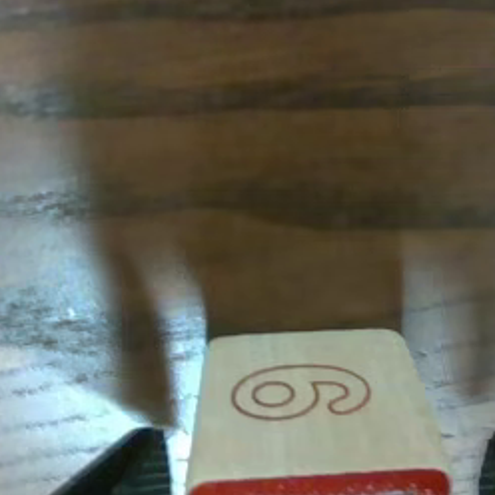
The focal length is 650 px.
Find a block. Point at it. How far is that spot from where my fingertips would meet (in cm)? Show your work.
Where the fingertips would meet: at (311, 461), depth: about 9.5 cm
Block: at (320, 472), depth: about 7.0 cm
Forward = object depth - fingertip depth = 7.0 - 9.5 = -2.5 cm
Right of the fingertips: about 0.1 cm
Down from the fingertips: about -0.8 cm
Total distance = sqrt(forward^2 + right^2 + down^2) = sqrt((-2.5)^2 + 0.1^2 + (-0.8)^2) = 2.6 cm
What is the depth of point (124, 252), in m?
0.09
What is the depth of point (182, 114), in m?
0.08
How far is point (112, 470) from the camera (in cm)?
7.7
